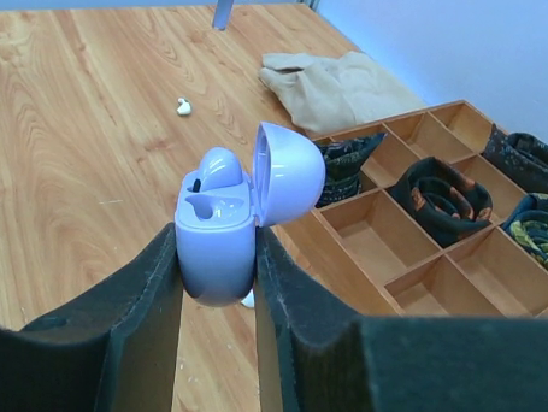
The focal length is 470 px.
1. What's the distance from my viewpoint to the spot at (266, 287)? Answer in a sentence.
The camera is separated from the spot at (266, 287) by 9.7 centimetres.
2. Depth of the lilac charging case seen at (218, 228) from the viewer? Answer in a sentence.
The distance between the lens and the lilac charging case seen at (218, 228) is 11.1 centimetres.
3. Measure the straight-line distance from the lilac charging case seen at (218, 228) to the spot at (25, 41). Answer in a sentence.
The segment joining the lilac charging case seen at (218, 228) and the spot at (25, 41) has a length of 59.1 centimetres.
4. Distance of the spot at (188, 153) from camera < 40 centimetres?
no
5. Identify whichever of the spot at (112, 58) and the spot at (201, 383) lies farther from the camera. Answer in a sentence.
As for the spot at (112, 58) and the spot at (201, 383), the farther away is the spot at (112, 58).
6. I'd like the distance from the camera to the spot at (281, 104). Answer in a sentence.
The spot at (281, 104) has a depth from the camera of 61.8 centimetres.
